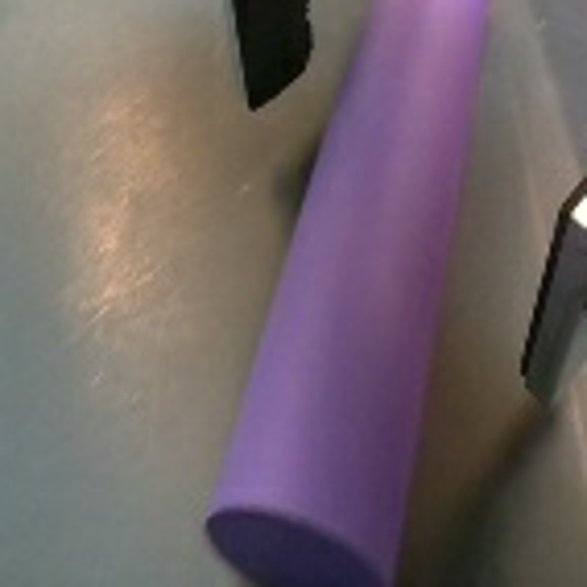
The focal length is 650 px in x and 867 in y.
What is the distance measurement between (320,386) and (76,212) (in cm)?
9.8

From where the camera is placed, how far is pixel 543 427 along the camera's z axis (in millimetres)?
131

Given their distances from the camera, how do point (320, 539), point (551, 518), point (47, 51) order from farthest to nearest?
point (47, 51) > point (551, 518) > point (320, 539)

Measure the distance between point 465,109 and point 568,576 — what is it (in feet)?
0.260

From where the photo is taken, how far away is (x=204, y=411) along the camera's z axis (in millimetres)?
143

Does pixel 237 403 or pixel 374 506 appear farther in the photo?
pixel 237 403

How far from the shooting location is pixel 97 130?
19.3cm

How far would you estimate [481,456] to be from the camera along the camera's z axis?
0.425 feet

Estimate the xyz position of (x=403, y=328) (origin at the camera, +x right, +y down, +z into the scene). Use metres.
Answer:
(0.020, 0.005, 0.114)

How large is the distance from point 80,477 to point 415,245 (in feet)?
0.256

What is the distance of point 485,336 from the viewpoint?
0.144 m

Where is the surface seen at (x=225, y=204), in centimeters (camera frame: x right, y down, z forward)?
(-1.7, -1.7, 17.3)

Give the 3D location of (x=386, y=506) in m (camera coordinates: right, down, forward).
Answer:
(0.015, 0.026, 0.103)

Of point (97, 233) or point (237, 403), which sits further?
point (97, 233)

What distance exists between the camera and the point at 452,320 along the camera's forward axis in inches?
5.78

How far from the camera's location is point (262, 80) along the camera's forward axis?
161 mm

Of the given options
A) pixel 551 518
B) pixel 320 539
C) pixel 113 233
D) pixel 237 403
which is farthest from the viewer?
pixel 113 233

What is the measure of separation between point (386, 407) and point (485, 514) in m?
0.033

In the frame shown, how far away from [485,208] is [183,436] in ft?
0.280

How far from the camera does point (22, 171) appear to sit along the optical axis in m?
0.187

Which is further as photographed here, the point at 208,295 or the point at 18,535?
the point at 208,295

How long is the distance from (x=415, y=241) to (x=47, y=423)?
85 mm

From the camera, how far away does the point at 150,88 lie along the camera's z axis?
0.199 m
